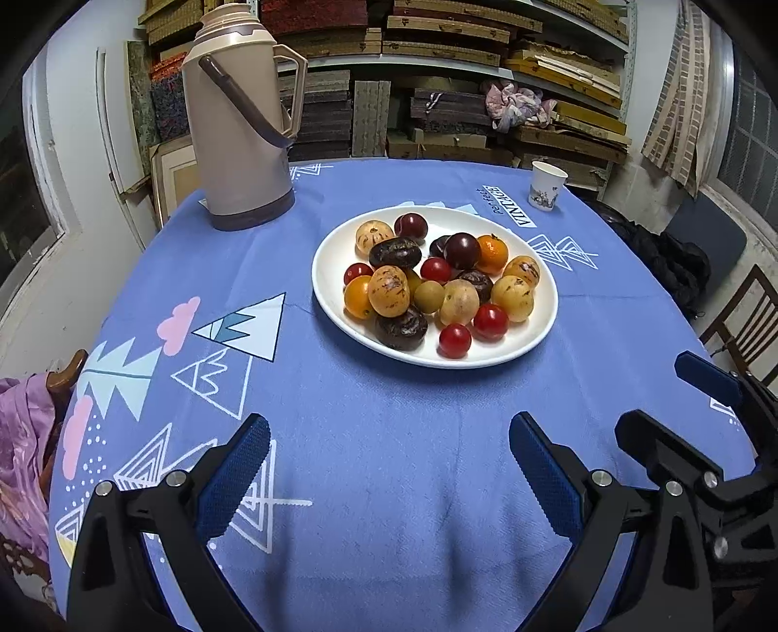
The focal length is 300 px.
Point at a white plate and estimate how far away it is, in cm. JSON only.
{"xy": [336, 253], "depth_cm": 32.6}
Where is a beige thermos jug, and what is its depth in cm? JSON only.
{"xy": [236, 113], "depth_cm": 28.4}
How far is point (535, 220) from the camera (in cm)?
45.3
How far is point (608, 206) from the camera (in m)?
1.332
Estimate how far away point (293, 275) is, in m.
0.338
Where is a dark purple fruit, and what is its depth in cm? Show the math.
Pixel: (463, 249)
Edges: (445, 246), (480, 255)
Apparent span = √((480 − 445)² + (255 − 246)²) = 36 px
True span ≈ 3.7 cm
Distance = focal length × true span / apparent span = 300 × 3.7 / 36 = 30.8 cm
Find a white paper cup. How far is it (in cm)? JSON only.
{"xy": [549, 178], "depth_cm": 43.9}
